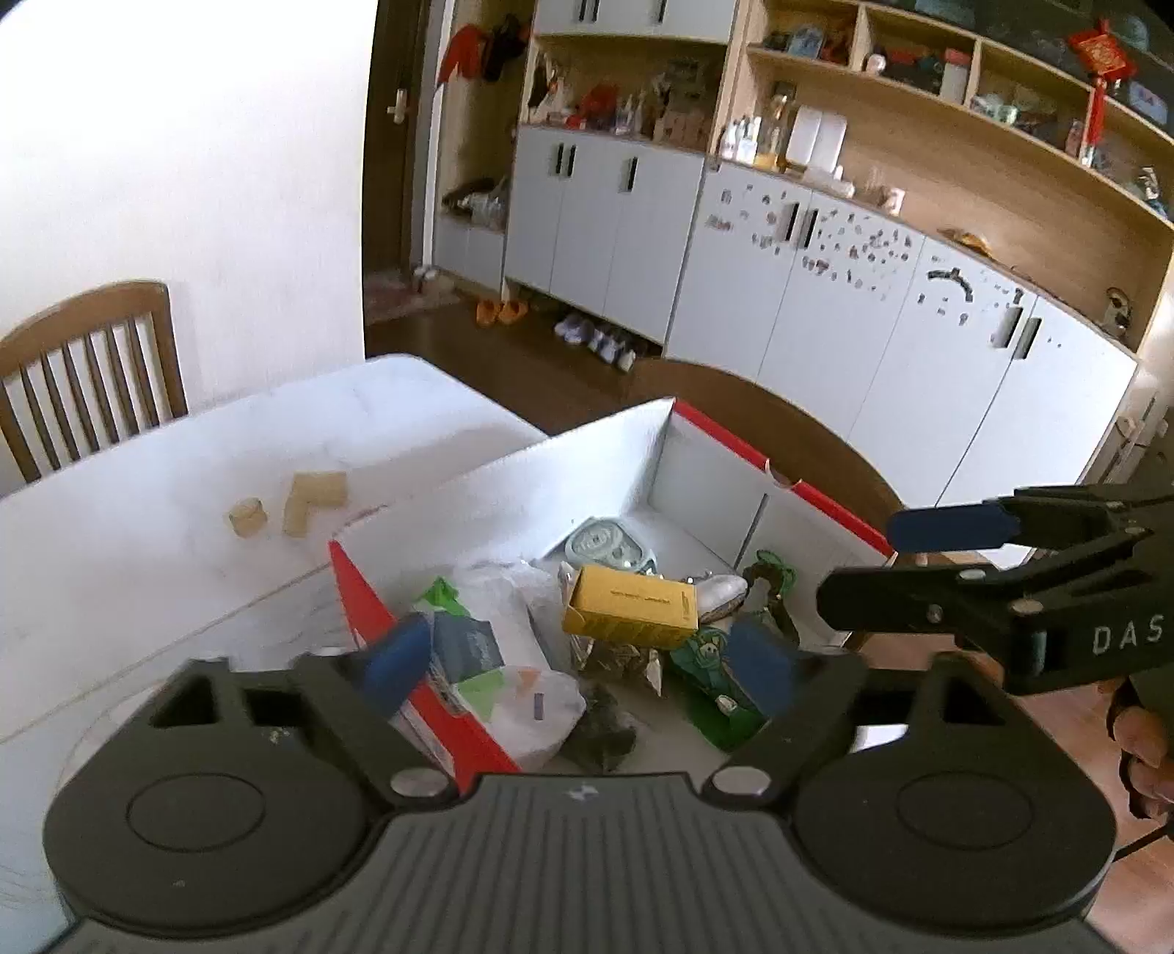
From end to end, how long is the yellow box located at (617, 607), in inches? No need to be exact.
Answer:
3 inches
Let me know the depth of the yellow box located at (617, 607). (in inches) No need to be exact.
Answer:
12 inches
Next, the distance between the white cardboard box located at (698, 494) and the yellow box located at (617, 607). (in inches) No need to be exact.
Answer:
7 inches
